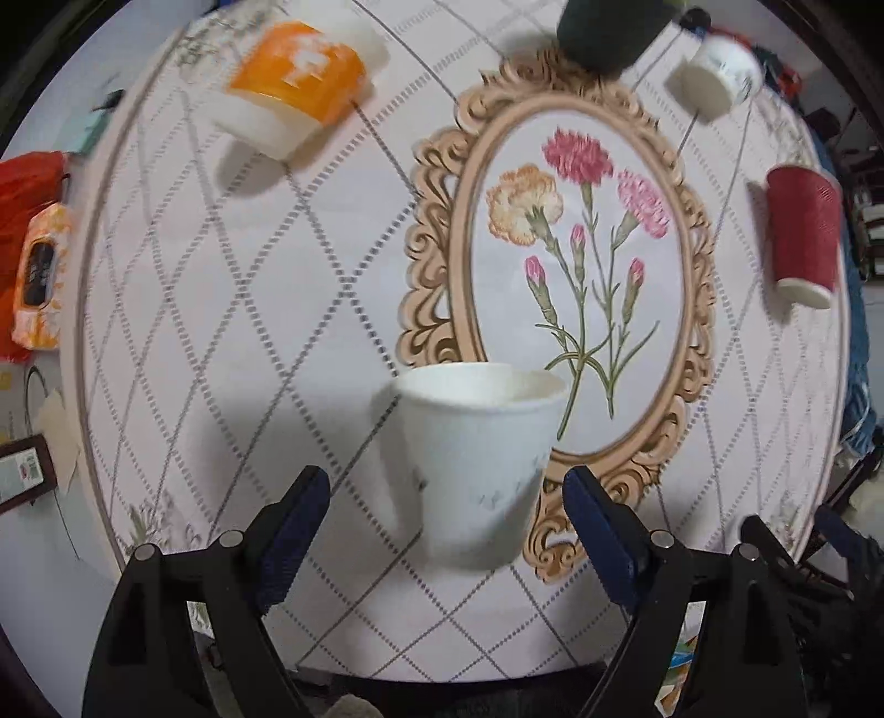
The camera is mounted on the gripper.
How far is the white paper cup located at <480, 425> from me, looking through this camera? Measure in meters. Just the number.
0.111

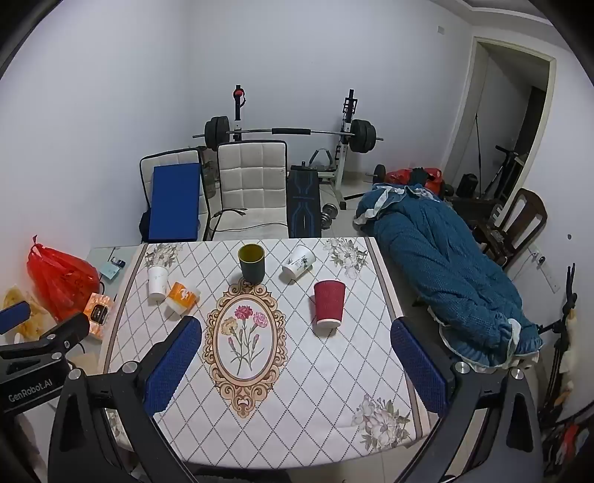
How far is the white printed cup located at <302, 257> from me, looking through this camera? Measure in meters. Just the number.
0.652

